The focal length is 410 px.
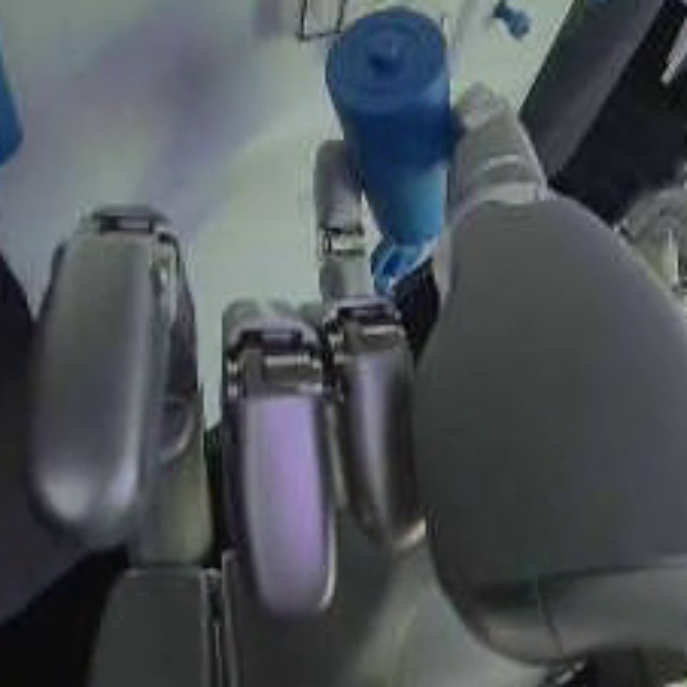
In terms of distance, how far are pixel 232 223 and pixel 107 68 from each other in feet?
0.299

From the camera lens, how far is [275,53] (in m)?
0.137

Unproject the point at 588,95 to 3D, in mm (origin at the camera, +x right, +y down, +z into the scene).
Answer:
(354, -288, 473)

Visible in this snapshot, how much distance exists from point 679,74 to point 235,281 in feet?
6.850

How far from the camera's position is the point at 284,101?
157mm

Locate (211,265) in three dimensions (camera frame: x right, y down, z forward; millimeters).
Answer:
(-67, -29, 200)

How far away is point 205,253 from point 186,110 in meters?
0.067

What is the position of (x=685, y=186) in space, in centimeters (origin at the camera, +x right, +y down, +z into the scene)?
(32.2, -11.1, 28.1)

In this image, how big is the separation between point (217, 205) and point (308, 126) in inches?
1.99

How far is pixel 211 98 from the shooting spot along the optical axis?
13.4 centimetres

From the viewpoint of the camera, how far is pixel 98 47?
9.5 centimetres

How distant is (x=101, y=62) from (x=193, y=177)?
58 mm

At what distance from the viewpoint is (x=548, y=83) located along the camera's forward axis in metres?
0.337

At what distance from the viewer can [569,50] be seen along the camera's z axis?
31.3 cm

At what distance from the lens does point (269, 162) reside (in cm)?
17.7

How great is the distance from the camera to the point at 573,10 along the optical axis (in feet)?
0.842

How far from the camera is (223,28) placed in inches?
4.60
